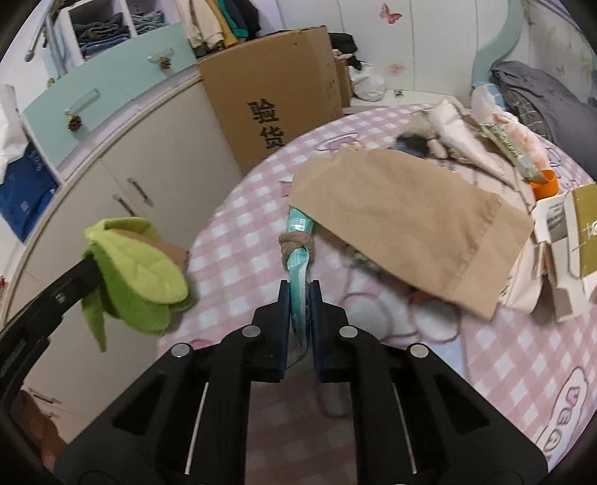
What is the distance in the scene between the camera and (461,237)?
0.091m

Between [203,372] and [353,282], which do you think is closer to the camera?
[203,372]

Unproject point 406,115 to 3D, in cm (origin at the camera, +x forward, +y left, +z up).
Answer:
(24.7, -13.7, 14.6)

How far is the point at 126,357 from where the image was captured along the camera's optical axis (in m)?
0.511

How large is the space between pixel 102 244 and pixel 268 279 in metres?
0.108

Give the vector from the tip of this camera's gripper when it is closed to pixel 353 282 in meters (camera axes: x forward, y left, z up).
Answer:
(0.001, -0.030, 0.005)

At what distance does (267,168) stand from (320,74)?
59.4 cm

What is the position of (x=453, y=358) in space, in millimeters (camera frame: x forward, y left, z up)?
(87, -80, -68)

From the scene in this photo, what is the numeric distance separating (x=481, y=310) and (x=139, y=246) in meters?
0.184

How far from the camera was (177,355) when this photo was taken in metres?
0.061

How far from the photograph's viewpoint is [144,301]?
109 mm

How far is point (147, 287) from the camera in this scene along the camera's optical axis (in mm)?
110

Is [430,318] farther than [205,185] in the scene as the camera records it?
No

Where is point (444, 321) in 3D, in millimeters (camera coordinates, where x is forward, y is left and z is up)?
(101, -79, -50)

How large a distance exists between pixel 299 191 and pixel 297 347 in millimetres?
100

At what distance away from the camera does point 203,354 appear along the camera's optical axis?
67 mm

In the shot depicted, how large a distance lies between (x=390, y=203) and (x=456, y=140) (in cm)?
6.3

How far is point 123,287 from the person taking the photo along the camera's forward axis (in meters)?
0.103

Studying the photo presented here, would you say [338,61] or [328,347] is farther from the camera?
[338,61]

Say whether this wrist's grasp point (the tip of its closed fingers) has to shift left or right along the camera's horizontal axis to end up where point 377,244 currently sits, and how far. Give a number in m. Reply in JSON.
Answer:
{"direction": "right", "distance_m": 0.039}

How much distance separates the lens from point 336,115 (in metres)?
0.836

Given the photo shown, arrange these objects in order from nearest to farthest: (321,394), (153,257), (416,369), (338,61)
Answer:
(416,369) < (321,394) < (153,257) < (338,61)

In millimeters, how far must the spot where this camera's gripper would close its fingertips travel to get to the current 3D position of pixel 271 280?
24

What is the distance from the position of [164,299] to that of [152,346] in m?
0.781

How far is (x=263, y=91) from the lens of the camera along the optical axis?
68.5 cm

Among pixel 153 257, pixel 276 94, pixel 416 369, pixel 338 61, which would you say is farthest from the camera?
pixel 338 61

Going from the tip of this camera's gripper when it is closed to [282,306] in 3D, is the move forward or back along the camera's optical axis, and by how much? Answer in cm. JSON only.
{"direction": "back", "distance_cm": 3.4}
